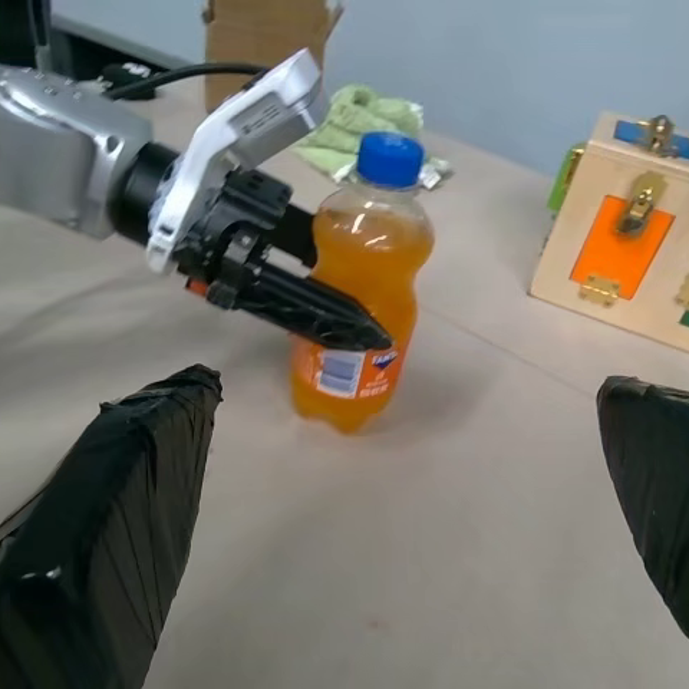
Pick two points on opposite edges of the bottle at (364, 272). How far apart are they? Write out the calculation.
Actual size ≈ 14.3 cm
Edges: (334, 426), (393, 133)
Size in the image = √((393 − 334)² + (426 − 133)²) = 299 px
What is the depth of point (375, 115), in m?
0.58
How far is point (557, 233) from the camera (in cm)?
40.6
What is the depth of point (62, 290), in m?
0.35
